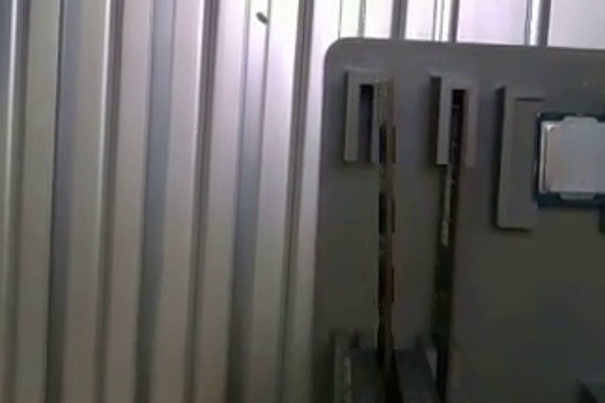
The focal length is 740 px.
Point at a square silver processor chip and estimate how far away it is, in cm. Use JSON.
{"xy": [579, 144], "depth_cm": 29.7}
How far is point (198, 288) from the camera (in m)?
0.316
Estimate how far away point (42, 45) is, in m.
0.309
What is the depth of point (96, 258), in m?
0.314
